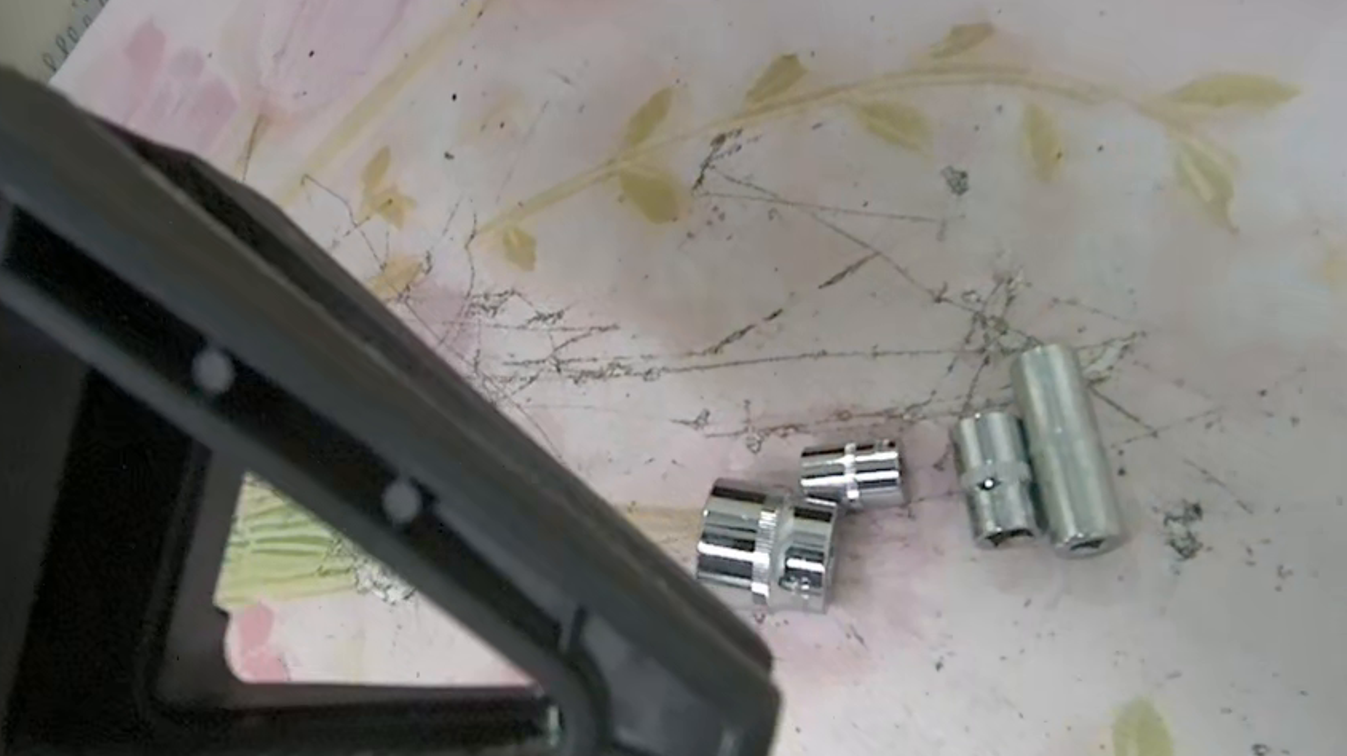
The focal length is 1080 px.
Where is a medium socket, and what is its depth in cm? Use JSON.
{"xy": [1055, 401], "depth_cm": 26.3}
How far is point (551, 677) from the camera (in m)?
0.080
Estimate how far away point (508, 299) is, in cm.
36.7
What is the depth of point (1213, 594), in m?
0.249
